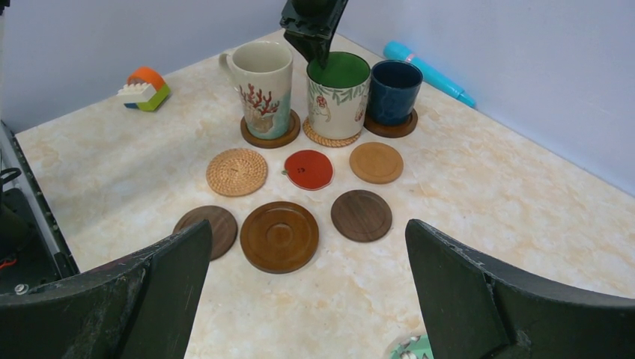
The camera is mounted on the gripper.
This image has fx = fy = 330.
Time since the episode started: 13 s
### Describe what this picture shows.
Three cups stand on coasters at the back of a light, marble-patterned table, with more round coasters laid out in front of them and black gripper fingers at the edges of the view.

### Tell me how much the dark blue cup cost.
I can't tell the dark blue cup's price from a photo.

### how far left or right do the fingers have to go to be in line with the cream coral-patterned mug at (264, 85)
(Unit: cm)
Left: 7.3 centimeters.

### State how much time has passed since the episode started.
13 s have passed since the episode started.

